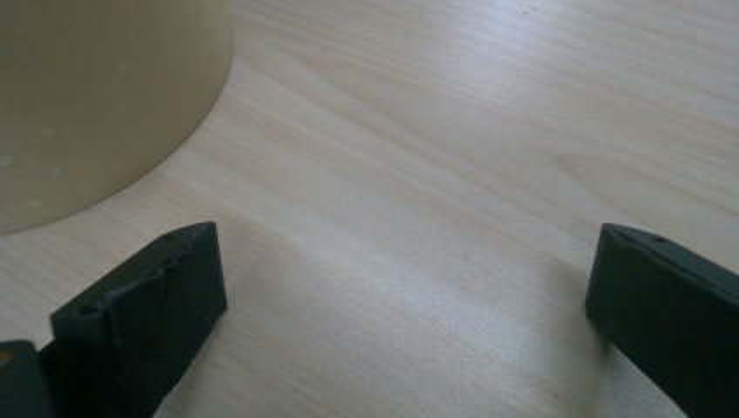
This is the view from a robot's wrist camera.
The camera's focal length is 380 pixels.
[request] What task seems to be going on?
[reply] The gripper is open with nothing between its jaws, perhaps about to pick something up, but the exact task isn't clear.
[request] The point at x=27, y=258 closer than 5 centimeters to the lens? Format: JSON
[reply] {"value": false}
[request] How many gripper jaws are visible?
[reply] Two gripper jaws are visible.
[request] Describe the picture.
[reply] Dark gripper jaws are open over a pale wood-grain surface, with part of a smooth, beige, rounded object at the top left.
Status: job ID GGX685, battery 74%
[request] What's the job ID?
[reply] The job ID is GGX685.
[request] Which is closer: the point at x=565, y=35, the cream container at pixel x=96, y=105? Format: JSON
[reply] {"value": "cream container at pixel x=96, y=105"}
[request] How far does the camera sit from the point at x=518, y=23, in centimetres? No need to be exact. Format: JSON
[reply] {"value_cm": 15}
